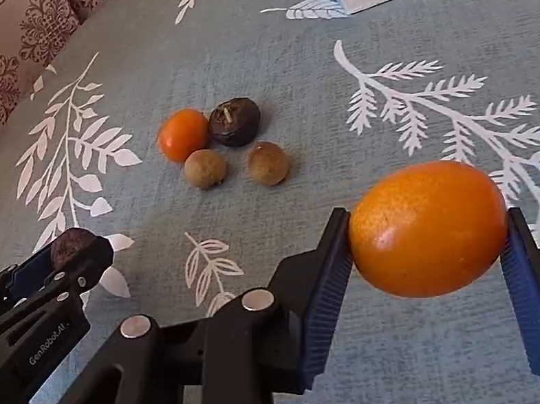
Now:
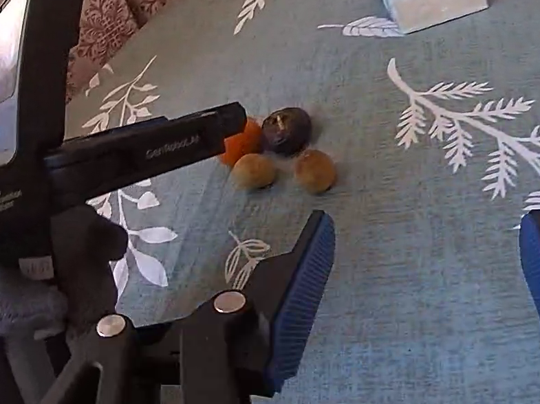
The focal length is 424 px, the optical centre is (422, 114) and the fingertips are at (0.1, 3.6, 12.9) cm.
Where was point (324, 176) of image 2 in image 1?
[277, 168]
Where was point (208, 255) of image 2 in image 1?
[167, 261]
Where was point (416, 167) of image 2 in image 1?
[370, 153]
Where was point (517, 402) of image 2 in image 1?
[498, 388]
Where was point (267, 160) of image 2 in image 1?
[218, 155]
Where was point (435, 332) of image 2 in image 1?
[407, 324]
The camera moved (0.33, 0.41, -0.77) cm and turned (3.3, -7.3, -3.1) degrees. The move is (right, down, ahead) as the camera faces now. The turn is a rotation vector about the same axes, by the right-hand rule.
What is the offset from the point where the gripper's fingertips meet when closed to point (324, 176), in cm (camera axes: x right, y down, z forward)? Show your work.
Same point in image 1: (277, 168)
Lens distortion: small
Corrected for the turn = (277, 168) rotated by (-3.3, 7.3, 3.1) degrees = (331, 184)
Parallax in y = 184 − 176 = 8 px, too small to triangulate
Depth by eye ≈ 25.7 cm
Right of the camera ≈ -6.1 cm
Down from the camera ≈ 3.8 cm
From the fingertips = (right, down, depth) − fingertips = (-6.1, 3.8, 25.7) − (0.1, 3.6, 12.9) = (-6.2, 0.2, 12.8) cm
Between the fingers? no
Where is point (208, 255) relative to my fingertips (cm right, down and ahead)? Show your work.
Same point in image 1: (167, 261)
Lens distortion: too large to triangulate
Depth by eye ≈ 23.6 cm
Right of the camera ≈ -13.8 cm
Down from the camera ≈ 9.1 cm
From the fingertips = (right, down, depth) − fingertips = (-13.8, 9.1, 23.6) − (0.1, 3.6, 12.9) = (-13.9, 5.5, 10.7) cm
Between the fingers? no
